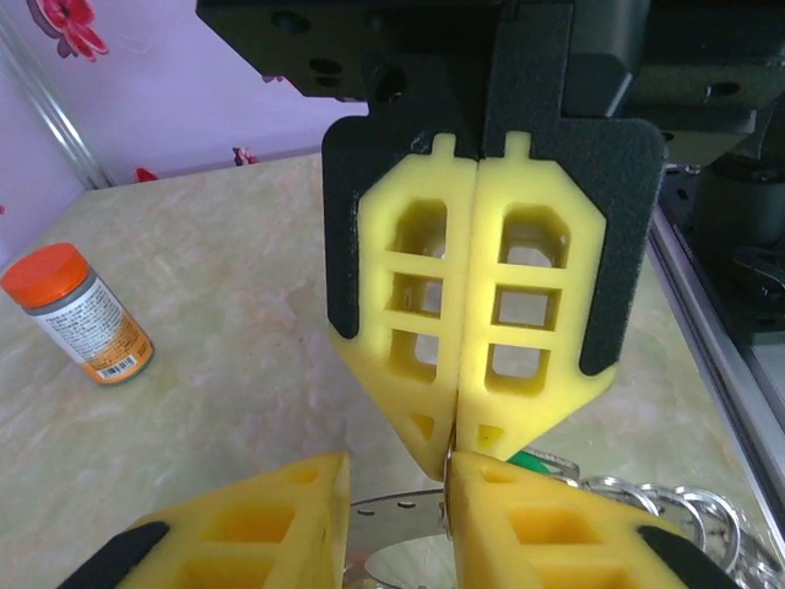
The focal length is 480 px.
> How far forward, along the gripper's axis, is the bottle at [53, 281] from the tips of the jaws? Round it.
22 cm or so.
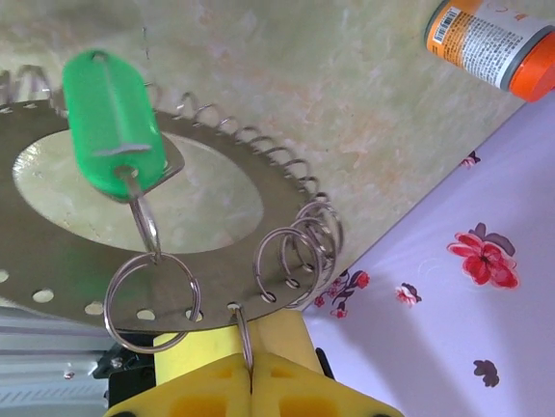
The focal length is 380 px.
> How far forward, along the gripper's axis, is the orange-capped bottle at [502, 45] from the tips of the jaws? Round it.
27 cm or so.
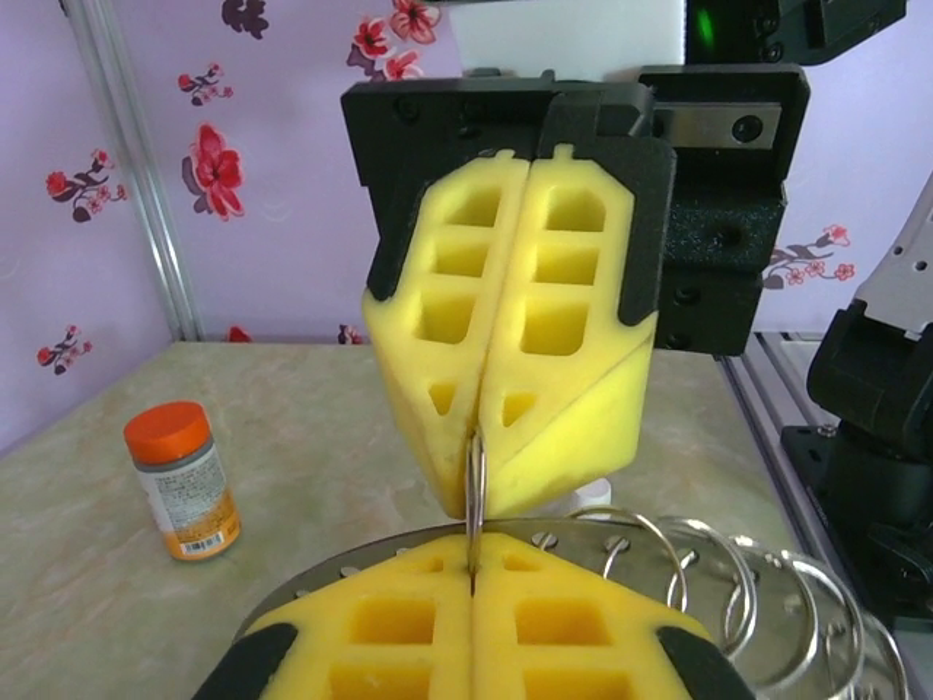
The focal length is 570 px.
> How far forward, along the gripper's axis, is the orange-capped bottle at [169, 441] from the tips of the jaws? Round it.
22 cm or so.
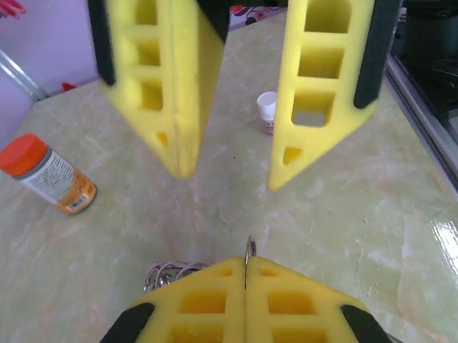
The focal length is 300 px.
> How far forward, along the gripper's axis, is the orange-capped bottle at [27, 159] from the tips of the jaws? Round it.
22 cm or so.
